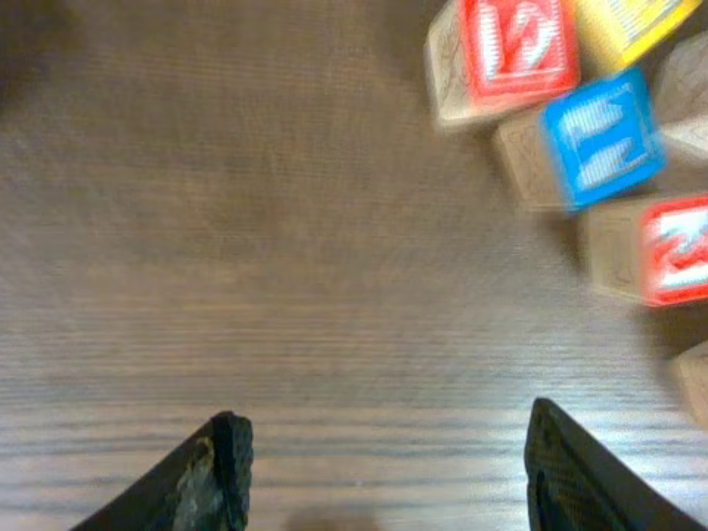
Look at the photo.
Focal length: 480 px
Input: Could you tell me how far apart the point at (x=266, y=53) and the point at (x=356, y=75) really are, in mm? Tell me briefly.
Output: Measured in 3D, the distance from the point at (x=266, y=53) to the point at (x=356, y=75) is 28 mm.
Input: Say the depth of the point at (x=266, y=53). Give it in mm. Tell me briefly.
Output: The point at (x=266, y=53) appears at a camera distance of 145 mm.
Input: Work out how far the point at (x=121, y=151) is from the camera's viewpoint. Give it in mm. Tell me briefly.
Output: Seen from the camera, the point at (x=121, y=151) lies at a depth of 143 mm.
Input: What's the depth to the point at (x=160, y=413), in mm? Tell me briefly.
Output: The point at (x=160, y=413) sits 153 mm from the camera.
